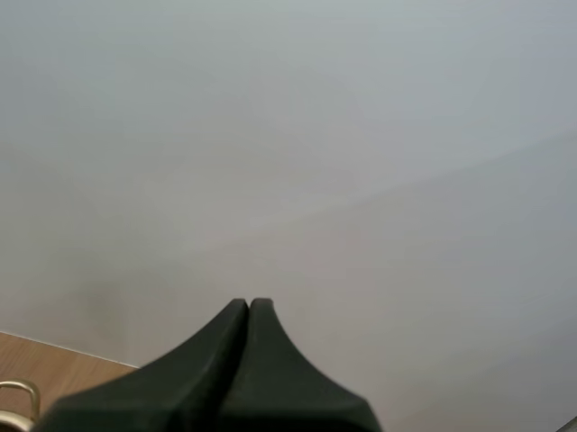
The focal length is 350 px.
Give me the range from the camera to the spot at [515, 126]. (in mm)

266 mm

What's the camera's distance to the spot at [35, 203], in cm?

37 cm

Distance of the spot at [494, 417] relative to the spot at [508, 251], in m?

0.29 m

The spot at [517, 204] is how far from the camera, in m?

0.30 m

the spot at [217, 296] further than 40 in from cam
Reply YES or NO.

NO

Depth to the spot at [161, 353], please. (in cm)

49 cm

